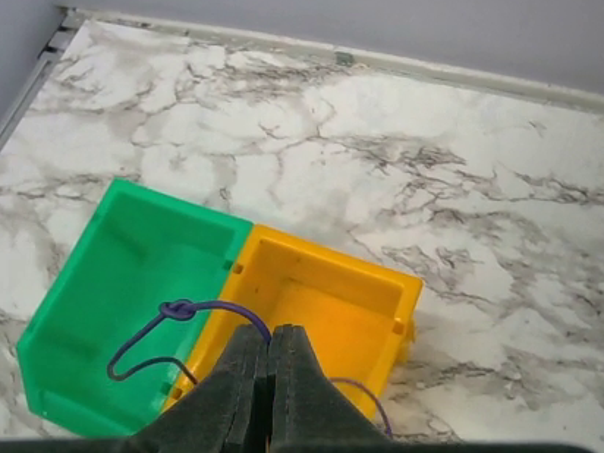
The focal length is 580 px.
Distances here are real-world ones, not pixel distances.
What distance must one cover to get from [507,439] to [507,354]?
58 mm

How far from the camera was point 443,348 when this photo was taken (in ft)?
1.350

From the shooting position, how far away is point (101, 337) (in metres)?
0.455

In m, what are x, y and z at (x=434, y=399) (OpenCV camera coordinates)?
(0.093, 0.121, 0.397)

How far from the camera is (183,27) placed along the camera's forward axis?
60.8 cm

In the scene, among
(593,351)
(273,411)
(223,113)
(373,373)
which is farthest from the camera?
(223,113)

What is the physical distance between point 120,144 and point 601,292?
0.432m

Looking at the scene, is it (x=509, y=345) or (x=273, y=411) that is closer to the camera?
(x=273, y=411)

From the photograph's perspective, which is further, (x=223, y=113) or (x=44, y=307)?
(x=223, y=113)

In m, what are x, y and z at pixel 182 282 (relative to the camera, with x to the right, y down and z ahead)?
(-0.098, 0.046, 0.470)

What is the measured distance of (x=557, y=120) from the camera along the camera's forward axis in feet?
1.565

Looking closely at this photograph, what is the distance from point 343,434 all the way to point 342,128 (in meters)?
0.452

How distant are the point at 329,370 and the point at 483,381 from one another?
10.8 centimetres

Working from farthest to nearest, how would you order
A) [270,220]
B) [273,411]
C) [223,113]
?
1. [223,113]
2. [270,220]
3. [273,411]

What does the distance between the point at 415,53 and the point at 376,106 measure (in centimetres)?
6.4

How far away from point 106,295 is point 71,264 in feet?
0.162

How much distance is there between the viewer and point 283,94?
1.779 ft

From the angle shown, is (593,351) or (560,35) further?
(560,35)

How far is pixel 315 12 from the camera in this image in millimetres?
536

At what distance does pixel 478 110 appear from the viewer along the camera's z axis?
0.496m

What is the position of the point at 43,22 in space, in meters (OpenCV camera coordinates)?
(-0.298, -0.234, 0.671)

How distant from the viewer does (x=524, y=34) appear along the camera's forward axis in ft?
1.525

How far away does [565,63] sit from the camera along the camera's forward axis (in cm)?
47.2
